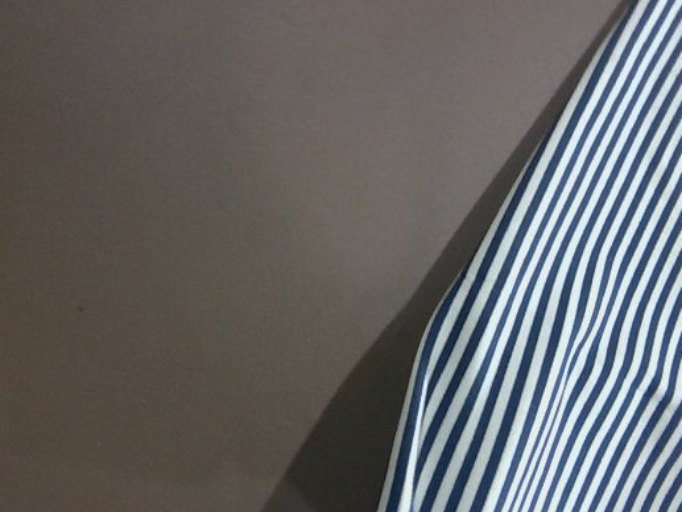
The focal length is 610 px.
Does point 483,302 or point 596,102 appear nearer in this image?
point 483,302

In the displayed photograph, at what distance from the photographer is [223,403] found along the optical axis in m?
0.190

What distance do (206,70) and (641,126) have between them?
6.11 inches

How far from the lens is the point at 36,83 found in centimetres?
19.5

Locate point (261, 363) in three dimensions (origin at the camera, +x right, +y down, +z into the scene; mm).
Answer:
(-25, 34, 193)

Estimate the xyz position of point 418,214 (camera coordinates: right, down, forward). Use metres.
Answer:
(0.026, -0.014, 0.207)

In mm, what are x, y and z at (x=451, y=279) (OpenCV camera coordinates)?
(37, 8, 206)

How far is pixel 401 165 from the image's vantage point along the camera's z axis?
8.21 inches

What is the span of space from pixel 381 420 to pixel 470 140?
0.100 meters

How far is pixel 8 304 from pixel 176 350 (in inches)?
1.98

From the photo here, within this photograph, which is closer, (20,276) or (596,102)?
(20,276)

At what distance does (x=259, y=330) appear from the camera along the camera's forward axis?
19.5 cm

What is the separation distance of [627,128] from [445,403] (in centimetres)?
12.1

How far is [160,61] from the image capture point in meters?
0.201

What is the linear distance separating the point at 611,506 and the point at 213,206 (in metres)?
0.163

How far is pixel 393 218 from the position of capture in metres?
0.206

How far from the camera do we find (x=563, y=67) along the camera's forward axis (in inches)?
8.75

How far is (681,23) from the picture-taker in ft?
0.752

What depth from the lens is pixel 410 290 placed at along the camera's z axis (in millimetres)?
203

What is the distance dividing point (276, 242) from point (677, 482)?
15.7cm
